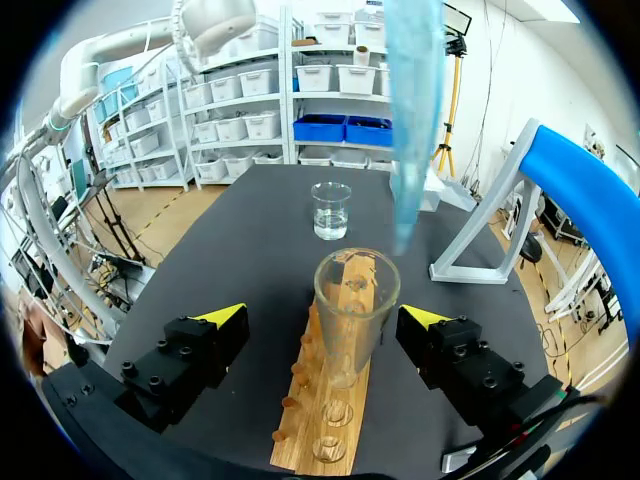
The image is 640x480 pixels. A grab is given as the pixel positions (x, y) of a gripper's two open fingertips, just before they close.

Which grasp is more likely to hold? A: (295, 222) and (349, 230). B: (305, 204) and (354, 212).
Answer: B

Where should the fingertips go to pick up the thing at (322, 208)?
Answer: [[306, 205], [355, 206]]

